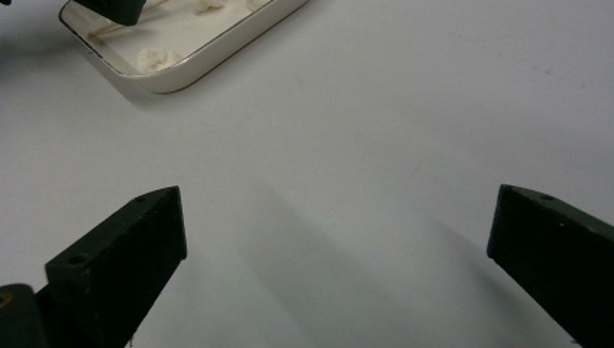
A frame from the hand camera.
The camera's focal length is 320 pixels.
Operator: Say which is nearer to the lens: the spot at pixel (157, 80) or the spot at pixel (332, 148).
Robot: spot at pixel (332, 148)
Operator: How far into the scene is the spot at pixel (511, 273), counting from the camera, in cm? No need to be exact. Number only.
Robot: 8
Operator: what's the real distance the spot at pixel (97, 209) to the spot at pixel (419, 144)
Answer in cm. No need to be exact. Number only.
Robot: 15
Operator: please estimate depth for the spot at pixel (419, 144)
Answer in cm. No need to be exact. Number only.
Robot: 13
